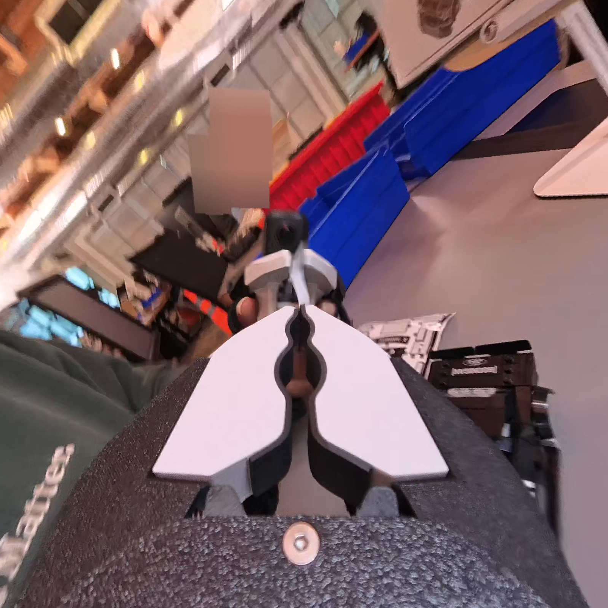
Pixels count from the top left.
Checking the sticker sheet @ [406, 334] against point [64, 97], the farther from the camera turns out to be point [64, 97].
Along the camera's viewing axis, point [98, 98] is 4.584 metres out.
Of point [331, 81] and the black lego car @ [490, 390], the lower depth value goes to the black lego car @ [490, 390].
